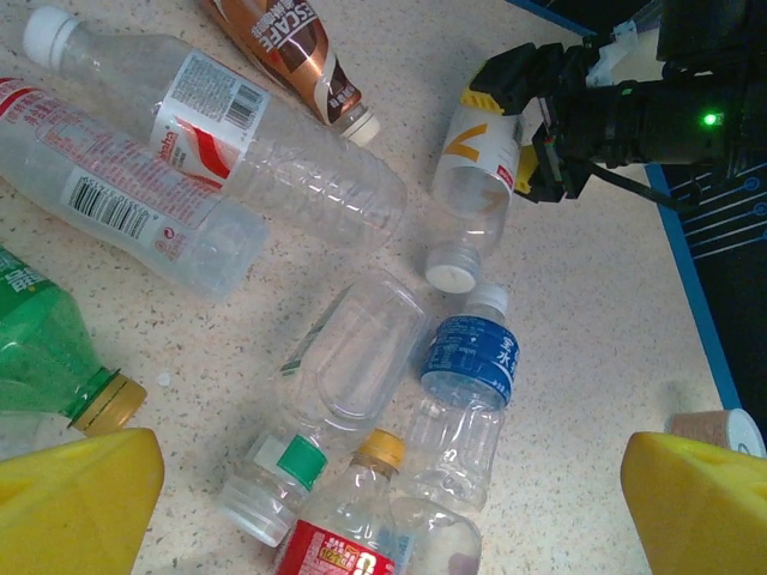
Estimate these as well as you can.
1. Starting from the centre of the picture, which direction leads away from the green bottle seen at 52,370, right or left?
right
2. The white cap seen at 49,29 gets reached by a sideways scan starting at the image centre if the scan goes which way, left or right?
left
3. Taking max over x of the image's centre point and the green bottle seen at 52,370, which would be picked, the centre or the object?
the centre
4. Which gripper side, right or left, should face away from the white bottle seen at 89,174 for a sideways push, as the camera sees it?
right
